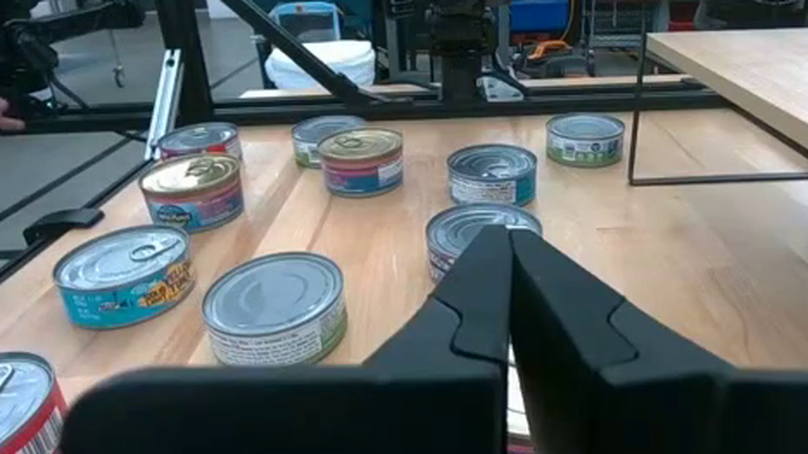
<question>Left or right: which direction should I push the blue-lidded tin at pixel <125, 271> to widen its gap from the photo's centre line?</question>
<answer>Left.</answer>
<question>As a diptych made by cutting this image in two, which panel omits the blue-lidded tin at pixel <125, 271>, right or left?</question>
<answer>Right.</answer>
